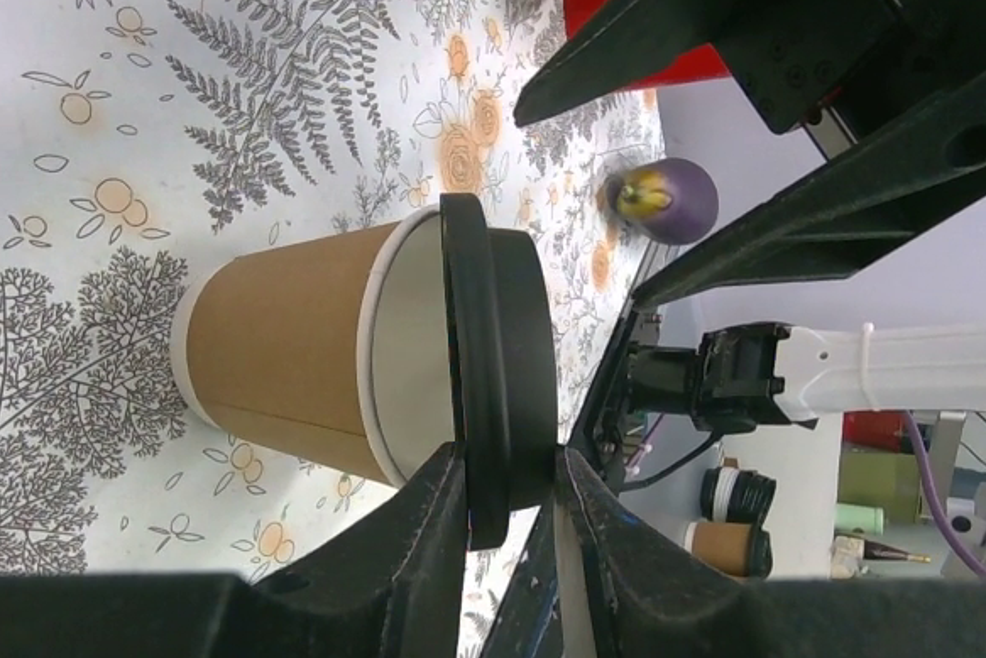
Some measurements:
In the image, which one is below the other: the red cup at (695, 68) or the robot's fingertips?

The robot's fingertips.

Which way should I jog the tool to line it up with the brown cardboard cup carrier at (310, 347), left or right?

Left.

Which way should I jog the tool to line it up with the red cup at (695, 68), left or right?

Right.

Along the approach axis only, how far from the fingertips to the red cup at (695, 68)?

37.8 cm.

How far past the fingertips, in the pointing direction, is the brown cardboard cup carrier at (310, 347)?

3.1 cm.

